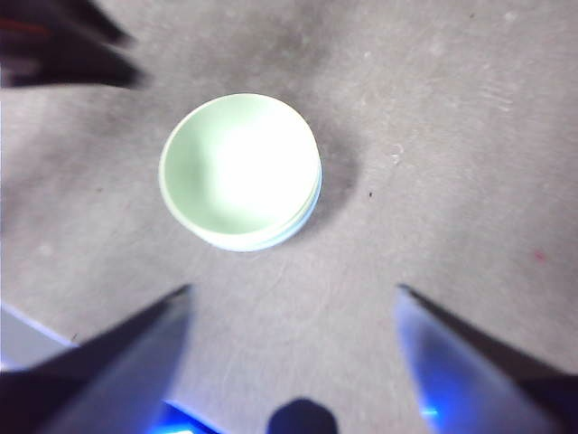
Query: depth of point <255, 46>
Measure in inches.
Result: 19.3 inches.
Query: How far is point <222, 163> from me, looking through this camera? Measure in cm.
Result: 40.4 centimeters.
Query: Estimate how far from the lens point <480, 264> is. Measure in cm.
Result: 37.1 centimeters.
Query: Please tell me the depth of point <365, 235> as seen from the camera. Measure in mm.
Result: 397 millimeters.
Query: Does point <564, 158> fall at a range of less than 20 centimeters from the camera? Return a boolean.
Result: False
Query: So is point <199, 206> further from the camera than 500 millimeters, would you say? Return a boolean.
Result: False
